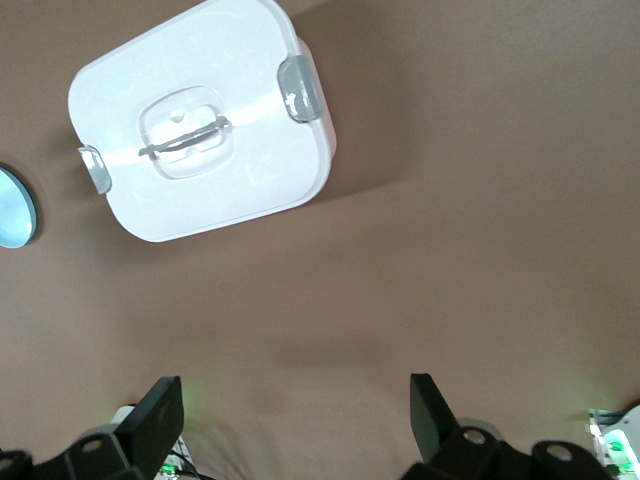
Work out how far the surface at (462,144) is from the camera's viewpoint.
20.6 in

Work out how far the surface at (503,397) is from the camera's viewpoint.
25.0 in

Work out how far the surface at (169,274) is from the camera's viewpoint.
30.0 in

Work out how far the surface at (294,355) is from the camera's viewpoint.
29.0 in

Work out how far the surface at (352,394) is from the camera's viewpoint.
28.7 in

